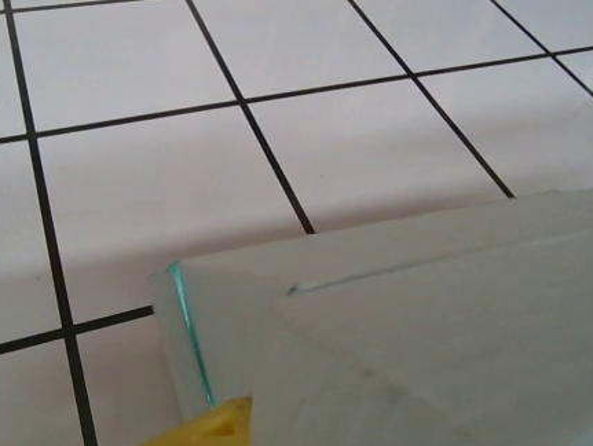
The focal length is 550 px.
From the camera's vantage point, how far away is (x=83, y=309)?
187 millimetres

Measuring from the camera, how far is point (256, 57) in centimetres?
29.4

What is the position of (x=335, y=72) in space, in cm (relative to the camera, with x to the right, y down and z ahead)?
(2.0, -8.1, 29.7)

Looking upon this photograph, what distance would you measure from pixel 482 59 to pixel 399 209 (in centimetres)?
13.9

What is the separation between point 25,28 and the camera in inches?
10.97

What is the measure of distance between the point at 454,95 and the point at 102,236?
200 mm

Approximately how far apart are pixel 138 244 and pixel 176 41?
0.443ft

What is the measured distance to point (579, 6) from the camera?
38.9 centimetres

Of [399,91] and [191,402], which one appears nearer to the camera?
[191,402]

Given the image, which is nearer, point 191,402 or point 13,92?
point 191,402

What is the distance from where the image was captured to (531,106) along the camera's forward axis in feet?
1.006

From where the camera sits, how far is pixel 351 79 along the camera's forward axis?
296 mm

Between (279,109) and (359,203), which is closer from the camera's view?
(359,203)

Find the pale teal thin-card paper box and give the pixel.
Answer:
[434,355]

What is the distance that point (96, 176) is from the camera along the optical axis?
0.738 ft

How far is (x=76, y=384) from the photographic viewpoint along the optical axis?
0.558 feet

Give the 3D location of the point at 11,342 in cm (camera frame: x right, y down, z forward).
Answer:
(-9.6, 4.0, 17.5)

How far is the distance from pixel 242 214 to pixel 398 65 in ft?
0.470
